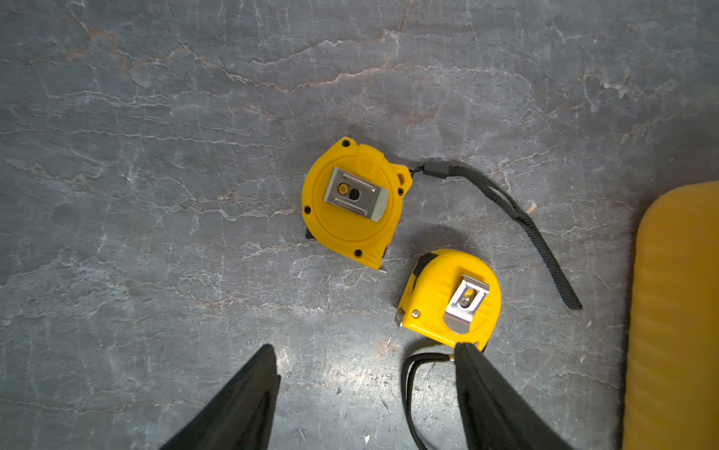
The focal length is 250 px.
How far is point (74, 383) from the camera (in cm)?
15.3
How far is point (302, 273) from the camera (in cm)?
16.6
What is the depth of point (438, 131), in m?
0.17
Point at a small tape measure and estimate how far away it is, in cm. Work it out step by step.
Location: (450, 305)
Opposite edges: (436, 340), (470, 254)
Span in the image = √((470 − 436)² + (340 − 254)²) = 92 px
True span ≈ 5.3 cm
Distance = focal length × true span ÷ span in the image = 250 × 5.3 ÷ 92 = 14.4 cm
